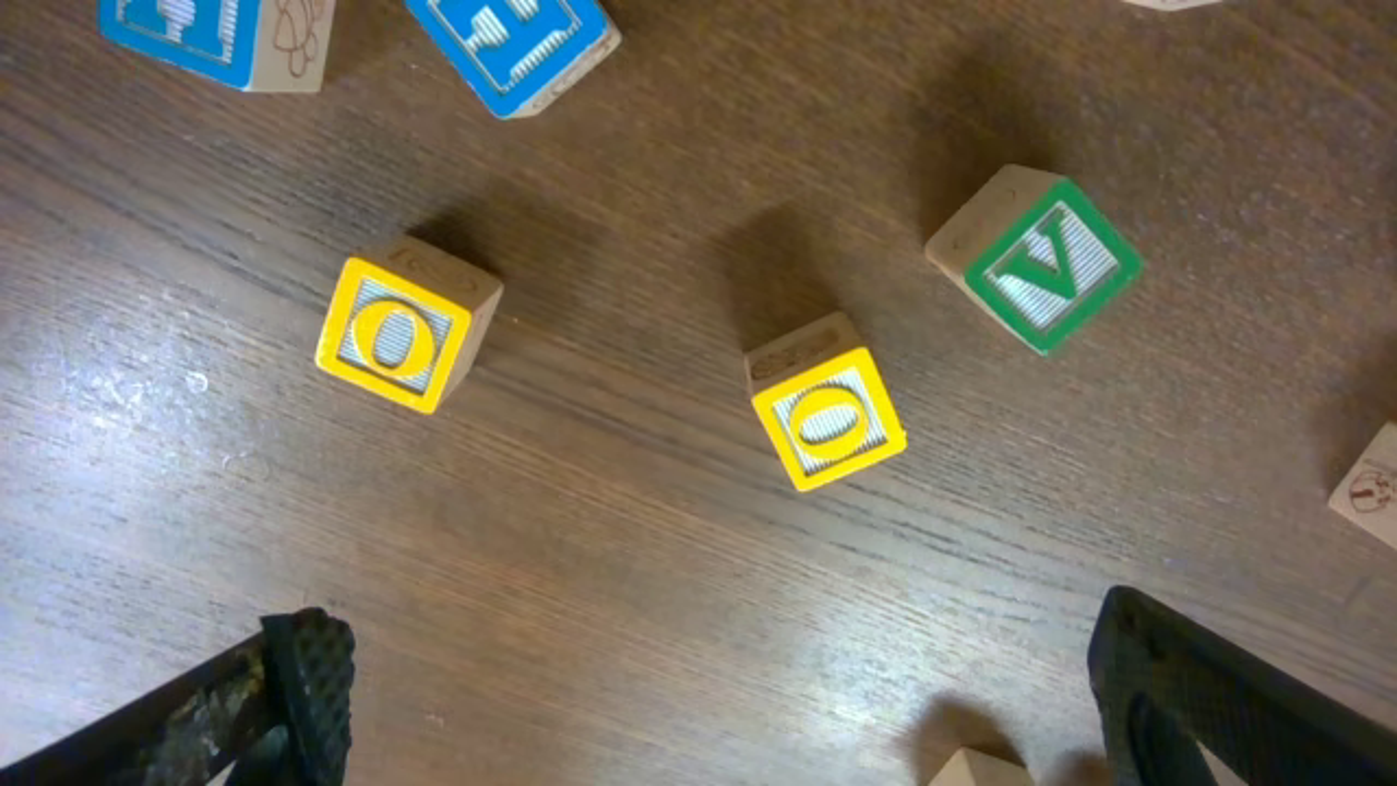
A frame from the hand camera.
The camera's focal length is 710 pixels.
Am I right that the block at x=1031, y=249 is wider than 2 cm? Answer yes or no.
yes
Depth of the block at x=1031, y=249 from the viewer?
15.6 cm
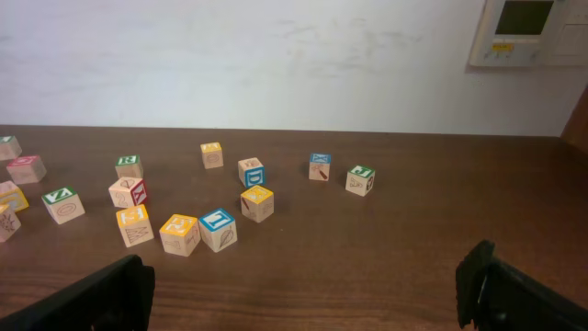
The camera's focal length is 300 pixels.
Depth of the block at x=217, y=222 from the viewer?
33.1 cm
